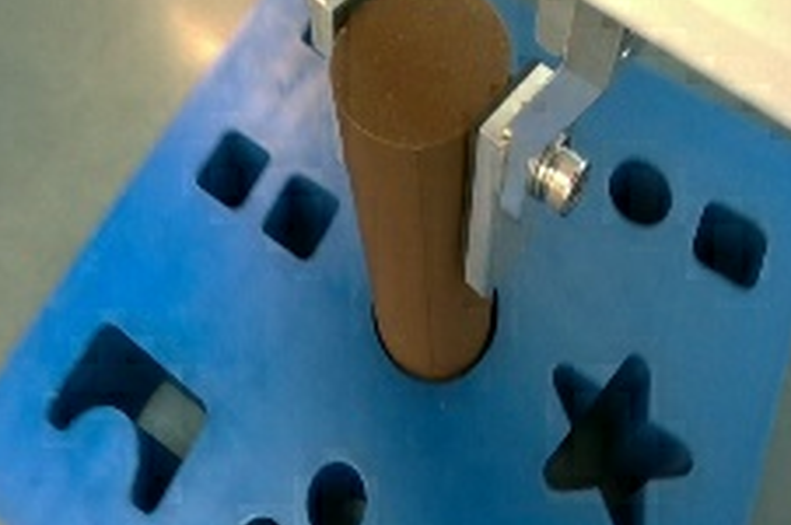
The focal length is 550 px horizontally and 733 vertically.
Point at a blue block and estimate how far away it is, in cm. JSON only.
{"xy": [232, 288], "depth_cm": 19.3}
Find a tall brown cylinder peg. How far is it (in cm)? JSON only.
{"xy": [418, 71], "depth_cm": 11.6}
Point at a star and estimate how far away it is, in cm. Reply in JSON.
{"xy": [614, 446], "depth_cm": 20.2}
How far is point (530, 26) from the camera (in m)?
0.225
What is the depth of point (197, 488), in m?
0.171
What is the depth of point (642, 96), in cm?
21.1
